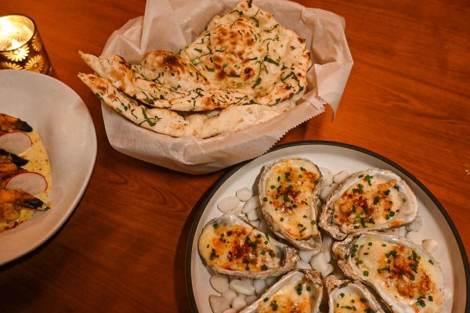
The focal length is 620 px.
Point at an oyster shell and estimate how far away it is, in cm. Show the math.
Position in the image: (368, 204)
Edge pixels: (319, 217), (413, 192)
Span in the image = √((413 − 319)² + (217 − 192)²) = 97 px
Physical span ≈ 8.8 cm
Depth = focal length × physical span ÷ span in the image = 620 × 8.8 ÷ 97 = 56.2 cm
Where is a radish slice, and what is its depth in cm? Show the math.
Position in the image: (27, 182)
Edge pixels: (6, 181), (46, 184)
Span in the image = √((46 − 6)² + (184 − 181)²) = 40 px
Physical span ≈ 3.7 cm
Depth = focal length × physical span ÷ span in the image = 620 × 3.7 ÷ 40 = 57.4 cm
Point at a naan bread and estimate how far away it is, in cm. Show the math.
Position in the image: (178, 120)
Edge pixels: (80, 78), (290, 108)
Span in the image = √((290 − 80)² + (108 − 78)²) = 212 px
Physical span ≈ 20.3 cm
Depth = focal length × physical span ÷ span in the image = 620 × 20.3 ÷ 212 = 59.4 cm
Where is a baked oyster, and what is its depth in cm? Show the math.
Position in the image: (244, 250)
Edge pixels: (200, 236), (294, 265)
Span in the image = √((294 − 200)² + (265 − 236)²) = 98 px
Physical span ≈ 8.8 cm
Depth = focal length × physical span ÷ span in the image = 620 × 8.8 ÷ 98 = 55.7 cm
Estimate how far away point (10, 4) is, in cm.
76.7
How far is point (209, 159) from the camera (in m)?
0.577
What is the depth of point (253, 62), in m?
0.655
